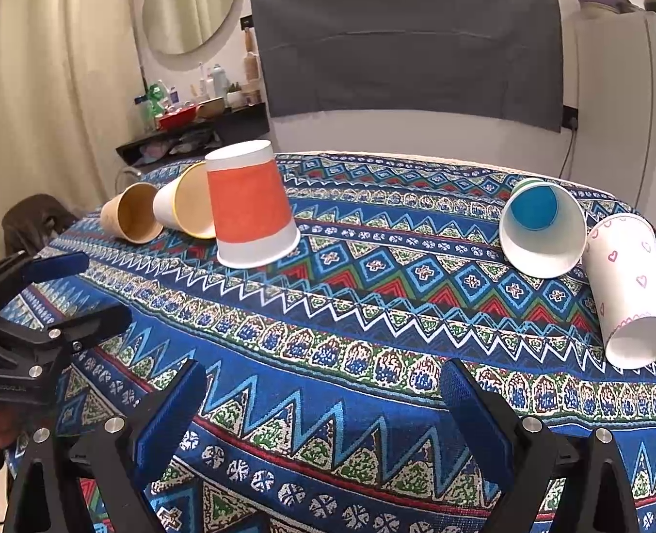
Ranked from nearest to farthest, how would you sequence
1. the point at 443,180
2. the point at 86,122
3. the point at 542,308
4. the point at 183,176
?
the point at 542,308 → the point at 183,176 → the point at 443,180 → the point at 86,122

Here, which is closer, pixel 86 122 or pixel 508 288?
pixel 508 288

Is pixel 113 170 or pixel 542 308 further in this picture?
pixel 113 170

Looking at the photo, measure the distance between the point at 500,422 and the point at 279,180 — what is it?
0.710ft

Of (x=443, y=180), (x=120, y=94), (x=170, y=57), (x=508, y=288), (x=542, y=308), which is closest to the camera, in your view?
(x=542, y=308)

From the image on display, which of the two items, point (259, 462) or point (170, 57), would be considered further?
point (170, 57)

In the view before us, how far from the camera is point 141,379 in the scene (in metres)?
0.151

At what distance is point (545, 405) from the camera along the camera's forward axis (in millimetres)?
113

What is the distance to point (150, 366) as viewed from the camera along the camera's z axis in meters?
0.160

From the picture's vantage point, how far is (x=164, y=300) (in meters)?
0.212

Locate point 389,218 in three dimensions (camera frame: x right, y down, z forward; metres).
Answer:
(0.060, -0.047, 0.285)

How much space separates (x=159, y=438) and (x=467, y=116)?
115.4 cm

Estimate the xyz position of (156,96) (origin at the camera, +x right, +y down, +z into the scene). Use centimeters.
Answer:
(-80.5, -82.6, 108.2)

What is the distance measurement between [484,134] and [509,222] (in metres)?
0.917

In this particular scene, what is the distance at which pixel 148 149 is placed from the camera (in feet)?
3.483

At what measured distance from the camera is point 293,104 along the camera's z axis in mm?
1064

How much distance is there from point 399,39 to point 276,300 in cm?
104.7

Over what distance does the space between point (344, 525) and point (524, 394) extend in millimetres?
111

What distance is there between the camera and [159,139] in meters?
1.024

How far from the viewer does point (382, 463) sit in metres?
0.108

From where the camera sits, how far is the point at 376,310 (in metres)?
0.187

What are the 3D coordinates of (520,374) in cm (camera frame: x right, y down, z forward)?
(10.8, 5.8, 13.3)

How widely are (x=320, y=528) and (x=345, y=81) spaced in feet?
3.846
